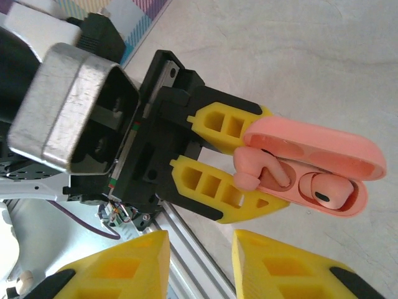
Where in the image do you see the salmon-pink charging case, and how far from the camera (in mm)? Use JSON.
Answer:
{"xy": [323, 147], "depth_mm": 99}

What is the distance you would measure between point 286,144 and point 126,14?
2.065 ft

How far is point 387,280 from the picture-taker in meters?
0.29

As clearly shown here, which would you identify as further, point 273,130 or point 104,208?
point 104,208

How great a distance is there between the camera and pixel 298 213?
1.146ft

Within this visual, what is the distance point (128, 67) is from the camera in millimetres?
599

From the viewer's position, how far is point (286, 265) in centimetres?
7.1

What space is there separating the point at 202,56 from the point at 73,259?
538mm

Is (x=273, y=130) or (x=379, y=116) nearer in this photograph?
(x=273, y=130)

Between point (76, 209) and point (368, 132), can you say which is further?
point (76, 209)

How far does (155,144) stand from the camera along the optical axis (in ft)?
0.46

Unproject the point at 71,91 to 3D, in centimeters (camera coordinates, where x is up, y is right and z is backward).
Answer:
(1.9, -4.0, -7.7)

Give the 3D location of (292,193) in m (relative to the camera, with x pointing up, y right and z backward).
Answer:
(-0.020, 0.046, -0.116)

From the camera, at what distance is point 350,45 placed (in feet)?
1.17

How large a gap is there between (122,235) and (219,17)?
0.49 m

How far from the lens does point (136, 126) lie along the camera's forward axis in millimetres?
142

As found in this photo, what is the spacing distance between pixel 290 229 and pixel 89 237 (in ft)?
1.43

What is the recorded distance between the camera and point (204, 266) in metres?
0.41
